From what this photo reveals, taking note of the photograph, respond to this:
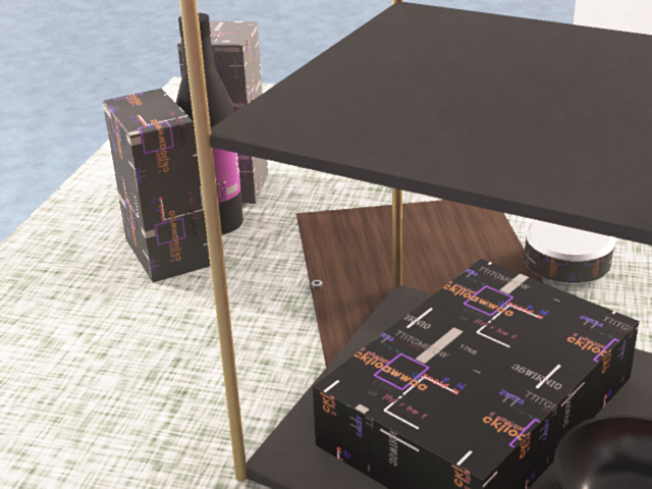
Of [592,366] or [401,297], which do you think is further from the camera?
[401,297]

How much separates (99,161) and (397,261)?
0.468 m

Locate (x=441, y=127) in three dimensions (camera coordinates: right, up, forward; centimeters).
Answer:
(6.9, 7.0, 58.2)

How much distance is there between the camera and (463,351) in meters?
0.747

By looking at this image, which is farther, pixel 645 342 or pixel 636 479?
pixel 645 342

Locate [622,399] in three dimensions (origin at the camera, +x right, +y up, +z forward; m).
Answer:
(0.240, -0.125, 0.783)

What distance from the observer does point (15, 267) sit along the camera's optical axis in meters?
1.003

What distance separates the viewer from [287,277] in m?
0.969

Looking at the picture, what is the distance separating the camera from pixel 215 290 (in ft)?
2.107

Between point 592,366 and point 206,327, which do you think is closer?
point 592,366

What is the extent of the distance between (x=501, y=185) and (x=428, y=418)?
0.228m

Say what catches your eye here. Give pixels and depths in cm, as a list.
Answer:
- box (475,384): 71.4 cm
- can (567,254): 92.1 cm

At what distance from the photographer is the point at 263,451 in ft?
2.452

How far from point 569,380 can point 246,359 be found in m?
0.290

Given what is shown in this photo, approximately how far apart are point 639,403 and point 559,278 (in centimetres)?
18.3

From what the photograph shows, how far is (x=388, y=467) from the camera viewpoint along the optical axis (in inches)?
27.47

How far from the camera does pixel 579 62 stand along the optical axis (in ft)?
2.173

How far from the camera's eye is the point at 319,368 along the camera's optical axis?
84.6 centimetres
